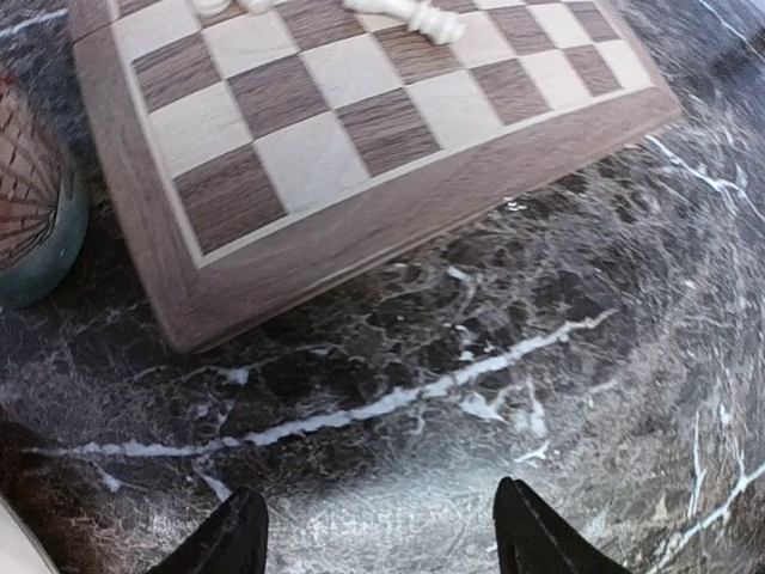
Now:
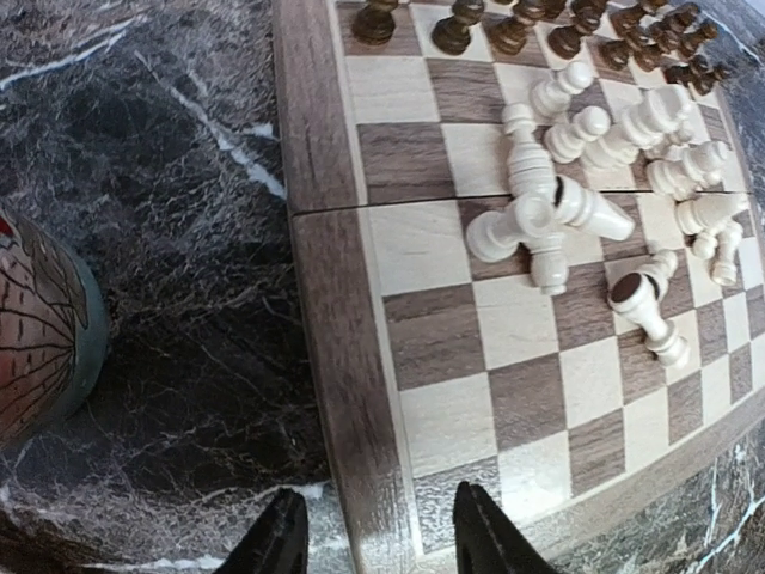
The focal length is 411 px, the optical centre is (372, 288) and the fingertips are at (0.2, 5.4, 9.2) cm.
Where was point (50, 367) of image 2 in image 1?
[31, 208]
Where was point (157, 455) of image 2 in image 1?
[100, 330]
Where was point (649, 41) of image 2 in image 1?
out of view
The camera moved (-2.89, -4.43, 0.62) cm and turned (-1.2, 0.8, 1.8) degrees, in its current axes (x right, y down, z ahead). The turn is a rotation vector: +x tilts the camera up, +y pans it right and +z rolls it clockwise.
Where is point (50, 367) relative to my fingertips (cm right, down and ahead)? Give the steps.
Match in image 1: (31, 208)
Lens distortion: too large to triangulate
Depth: about 8.6 cm
Right of the camera: about -8.7 cm
Down from the camera: about 2.1 cm
Offset = (right, down, depth) - fingertips = (-8.7, 2.1, 8.6) - (0.2, 5.4, 9.2) = (-8.9, -3.3, -0.6) cm
Would closing now pinch that exact spot? no
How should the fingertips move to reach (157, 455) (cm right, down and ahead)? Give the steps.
Match in image 1: (100, 330)
Lens distortion: too large to triangulate
Depth: about 12.8 cm
Right of the camera: about -7.9 cm
Down from the camera: about 6.1 cm
Offset = (right, down, depth) - fingertips = (-7.9, 6.1, 12.8) - (0.2, 5.4, 9.2) = (-8.1, 0.7, 3.6) cm
Would closing now pinch that exact spot? no
